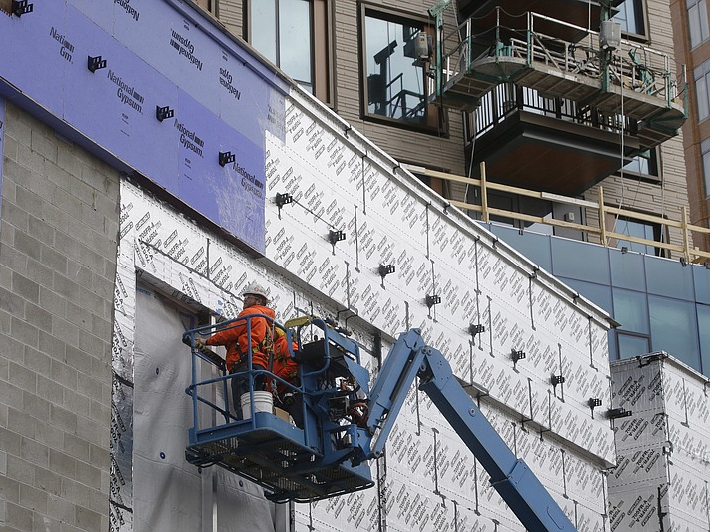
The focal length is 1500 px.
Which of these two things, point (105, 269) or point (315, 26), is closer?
point (105, 269)

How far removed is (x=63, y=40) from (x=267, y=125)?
14.5ft

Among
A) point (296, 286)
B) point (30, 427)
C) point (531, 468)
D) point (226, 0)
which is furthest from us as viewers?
point (226, 0)

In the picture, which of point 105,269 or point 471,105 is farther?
point 471,105

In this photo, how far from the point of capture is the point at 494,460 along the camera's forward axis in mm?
21587

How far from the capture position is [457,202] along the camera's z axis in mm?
34917

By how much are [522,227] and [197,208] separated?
1723cm

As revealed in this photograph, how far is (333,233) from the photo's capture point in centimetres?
2192

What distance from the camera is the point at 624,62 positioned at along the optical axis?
1482 inches

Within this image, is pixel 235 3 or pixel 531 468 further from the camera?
pixel 235 3

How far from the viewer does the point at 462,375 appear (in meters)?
24.6

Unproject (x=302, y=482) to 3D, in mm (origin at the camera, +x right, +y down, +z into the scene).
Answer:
(-645, 2641, 18294)

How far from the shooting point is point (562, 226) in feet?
117

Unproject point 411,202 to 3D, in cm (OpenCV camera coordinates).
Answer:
(92, -104, 2432)

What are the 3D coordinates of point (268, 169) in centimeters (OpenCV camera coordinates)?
(-121, -135, 2089)

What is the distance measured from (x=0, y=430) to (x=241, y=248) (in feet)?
18.8

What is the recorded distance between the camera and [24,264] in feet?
52.3

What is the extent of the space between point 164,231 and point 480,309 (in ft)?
28.1

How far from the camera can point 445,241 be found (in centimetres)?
2505

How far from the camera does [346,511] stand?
2067 centimetres

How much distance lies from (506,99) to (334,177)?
15.3 m

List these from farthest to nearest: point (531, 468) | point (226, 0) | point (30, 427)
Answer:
point (226, 0) → point (531, 468) → point (30, 427)

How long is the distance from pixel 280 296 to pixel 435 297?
167 inches
